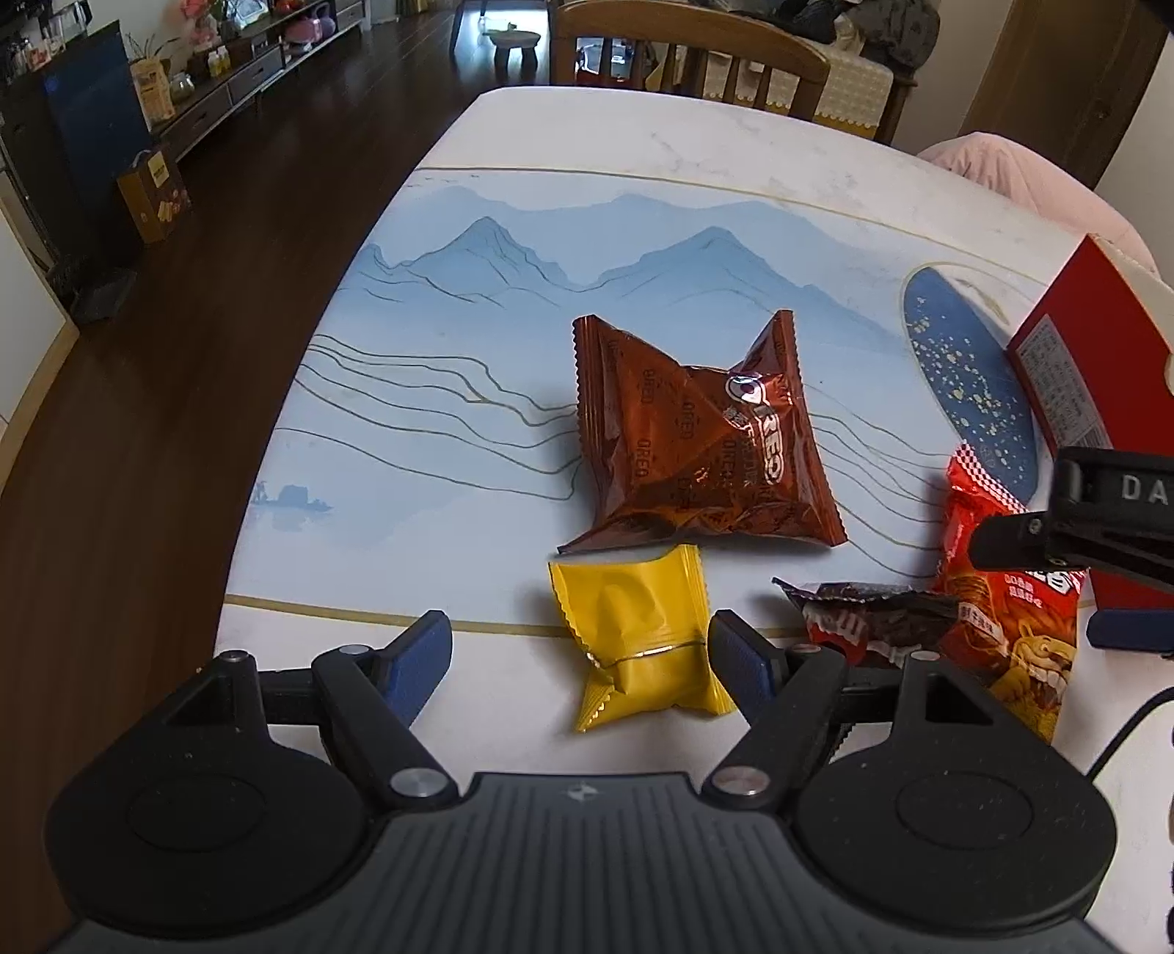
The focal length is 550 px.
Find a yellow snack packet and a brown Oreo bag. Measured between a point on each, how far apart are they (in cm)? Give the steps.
Yellow snack packet: at (638, 638), depth ≈ 15.1 cm
Brown Oreo bag: at (698, 439), depth ≈ 15.9 cm
Difference in the image plane ≈ 6.0 cm
Depth difference = 15.9 - 15.1 = 0.8 cm
Straight-line distance = sqrt(difference in the image plane^2 + depth difference^2) = sqrt(6.0^2 + 0.8^2) = 6.1 cm
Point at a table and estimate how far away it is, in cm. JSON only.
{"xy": [660, 161], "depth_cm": 33.1}
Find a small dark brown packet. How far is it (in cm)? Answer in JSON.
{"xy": [872, 624], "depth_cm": 14.8}
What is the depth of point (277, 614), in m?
0.166
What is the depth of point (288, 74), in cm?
220.1
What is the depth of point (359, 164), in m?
1.658
